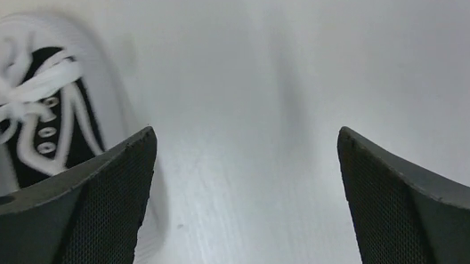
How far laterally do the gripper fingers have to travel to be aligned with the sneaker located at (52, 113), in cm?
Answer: Best guess: 14.9 cm to the left.
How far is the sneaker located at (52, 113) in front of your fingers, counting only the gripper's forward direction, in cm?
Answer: Around 7.7 cm forward.
